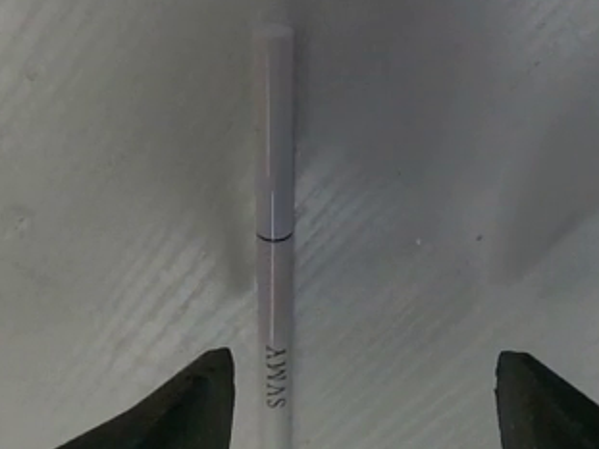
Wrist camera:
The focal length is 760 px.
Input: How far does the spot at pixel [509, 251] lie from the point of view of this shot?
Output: 15.1 cm
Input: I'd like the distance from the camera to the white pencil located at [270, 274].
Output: 15.5 cm
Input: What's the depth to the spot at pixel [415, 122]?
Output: 13.6 cm
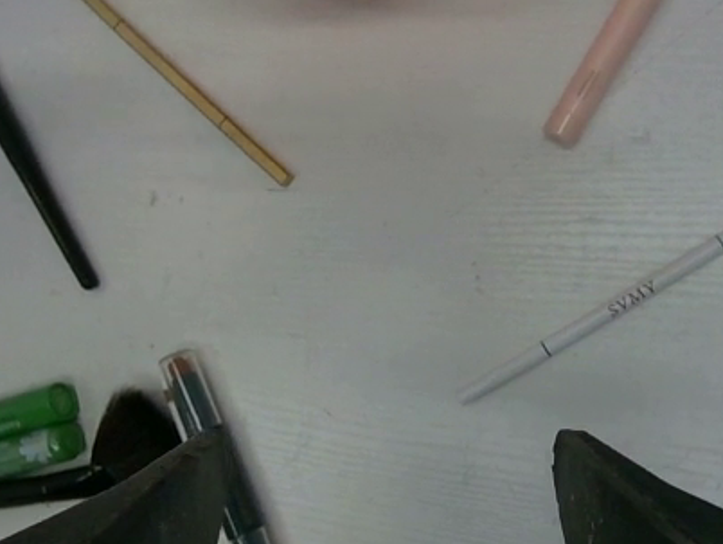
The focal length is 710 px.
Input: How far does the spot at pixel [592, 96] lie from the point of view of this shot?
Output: 26.6 cm
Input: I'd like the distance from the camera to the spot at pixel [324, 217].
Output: 30.5 cm
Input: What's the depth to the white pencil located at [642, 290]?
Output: 25.7 cm
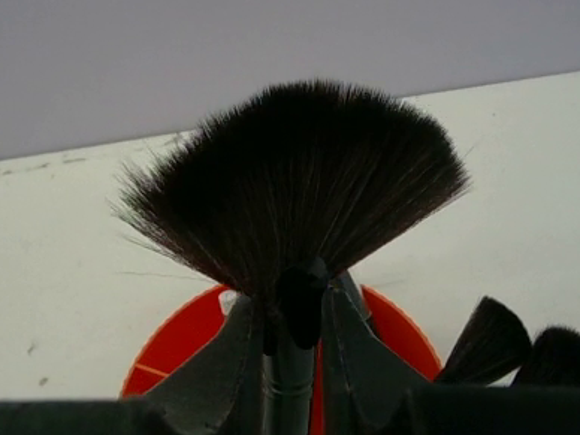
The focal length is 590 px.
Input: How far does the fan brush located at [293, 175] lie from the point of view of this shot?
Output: 12.2 cm
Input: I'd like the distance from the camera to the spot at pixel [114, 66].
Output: 44.2 cm
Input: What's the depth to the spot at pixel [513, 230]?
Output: 40.5 cm
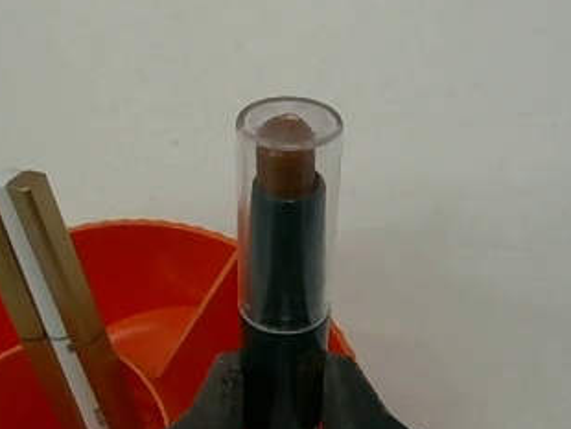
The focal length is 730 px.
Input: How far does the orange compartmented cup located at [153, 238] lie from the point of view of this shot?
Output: 20.8 cm
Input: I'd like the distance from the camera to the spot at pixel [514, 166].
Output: 30.0 cm
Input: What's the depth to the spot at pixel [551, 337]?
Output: 26.6 cm
